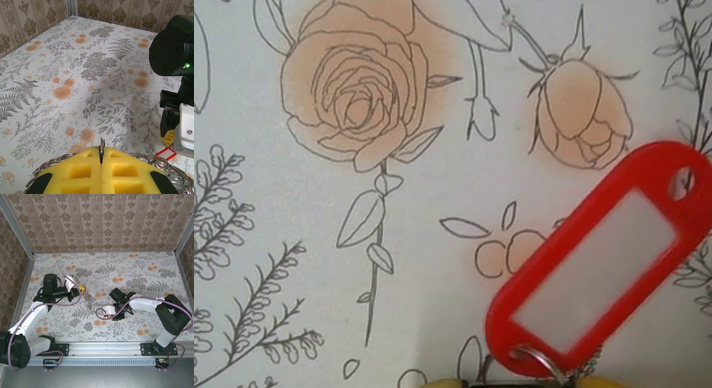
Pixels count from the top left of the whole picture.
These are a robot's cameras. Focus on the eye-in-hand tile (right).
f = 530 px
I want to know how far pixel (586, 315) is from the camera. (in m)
0.093 meters
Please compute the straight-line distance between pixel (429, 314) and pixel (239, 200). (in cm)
4.0 centimeters
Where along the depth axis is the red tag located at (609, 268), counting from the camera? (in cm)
9.2 centimeters
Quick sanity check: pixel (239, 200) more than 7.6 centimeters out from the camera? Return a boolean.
true
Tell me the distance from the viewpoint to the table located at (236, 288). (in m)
0.100 meters
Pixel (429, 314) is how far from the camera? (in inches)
3.8 inches
